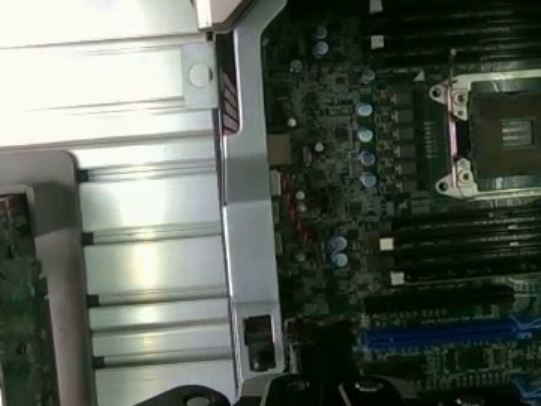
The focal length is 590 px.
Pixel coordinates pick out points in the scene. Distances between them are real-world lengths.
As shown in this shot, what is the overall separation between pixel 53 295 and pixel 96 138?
10.2 cm

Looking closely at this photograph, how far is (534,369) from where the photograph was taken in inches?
14.18

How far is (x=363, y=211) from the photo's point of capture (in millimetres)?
353

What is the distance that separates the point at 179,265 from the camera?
37.5 cm

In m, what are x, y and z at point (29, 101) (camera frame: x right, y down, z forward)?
(-0.150, -0.064, 0.368)

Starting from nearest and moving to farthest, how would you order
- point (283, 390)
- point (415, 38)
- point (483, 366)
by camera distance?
1. point (283, 390)
2. point (415, 38)
3. point (483, 366)

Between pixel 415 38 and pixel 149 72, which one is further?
pixel 149 72

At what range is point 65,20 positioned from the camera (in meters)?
0.362

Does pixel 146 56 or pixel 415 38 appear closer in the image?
pixel 415 38

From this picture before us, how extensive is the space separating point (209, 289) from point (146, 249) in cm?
4.7

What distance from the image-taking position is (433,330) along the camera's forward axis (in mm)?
356

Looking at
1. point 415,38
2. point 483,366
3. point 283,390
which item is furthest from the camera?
point 483,366

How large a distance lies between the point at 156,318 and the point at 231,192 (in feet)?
0.647

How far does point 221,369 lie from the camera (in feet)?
1.248

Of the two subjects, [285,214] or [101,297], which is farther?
[101,297]

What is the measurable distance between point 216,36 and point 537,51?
22.2cm

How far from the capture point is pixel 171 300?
0.377 metres

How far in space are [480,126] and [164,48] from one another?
0.649ft

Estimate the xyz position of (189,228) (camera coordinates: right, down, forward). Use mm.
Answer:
(-50, 16, 373)

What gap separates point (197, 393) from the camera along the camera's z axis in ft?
0.349

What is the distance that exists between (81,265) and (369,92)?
0.207 meters

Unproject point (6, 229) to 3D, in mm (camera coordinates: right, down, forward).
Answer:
(-136, 14, 308)

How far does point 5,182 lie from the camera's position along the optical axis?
0.369 metres
